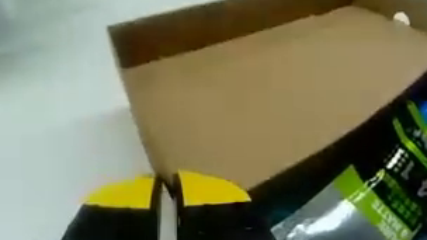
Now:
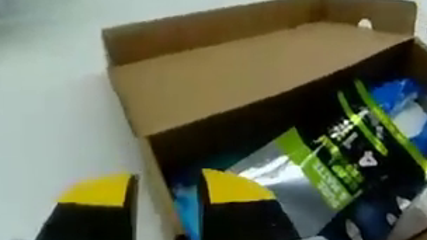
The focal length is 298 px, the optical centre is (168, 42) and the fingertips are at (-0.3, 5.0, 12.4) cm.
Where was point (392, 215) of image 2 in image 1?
out of view
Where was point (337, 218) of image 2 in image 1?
out of view
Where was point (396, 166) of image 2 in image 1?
out of view
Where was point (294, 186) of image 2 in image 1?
[352, 229]
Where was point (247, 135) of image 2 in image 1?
[305, 183]
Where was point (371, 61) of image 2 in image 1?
[420, 78]
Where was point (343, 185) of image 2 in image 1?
[403, 222]
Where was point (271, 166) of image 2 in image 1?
[332, 212]
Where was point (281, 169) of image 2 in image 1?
[340, 212]
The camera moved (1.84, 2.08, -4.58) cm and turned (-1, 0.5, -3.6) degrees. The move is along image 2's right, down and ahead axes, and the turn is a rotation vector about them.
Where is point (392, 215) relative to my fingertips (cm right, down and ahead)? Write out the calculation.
In image 1: out of view, so can't triangulate
Depth by eye ≈ 14.4 cm
Right of the camera ≈ 16.6 cm
Down from the camera ≈ 12.8 cm
Offset = (right, down, depth) - fingertips = (16.6, 12.8, 14.4) - (-0.3, 5.0, 12.4) = (16.9, 7.8, 2.0) cm
If I closed now, would that point be between the fingertips? no
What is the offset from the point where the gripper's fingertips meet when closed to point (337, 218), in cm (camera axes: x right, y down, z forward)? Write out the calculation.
In image 1: out of view, so can't triangulate
Depth by eye ≈ 15.4 cm
Right of the camera ≈ 11.7 cm
Down from the camera ≈ 12.1 cm
Offset = (right, down, depth) - fingertips = (11.7, 12.1, 15.4) - (-0.3, 5.0, 12.4) = (12.0, 7.1, 3.0) cm
If I closed now, would that point be between the fingertips? no
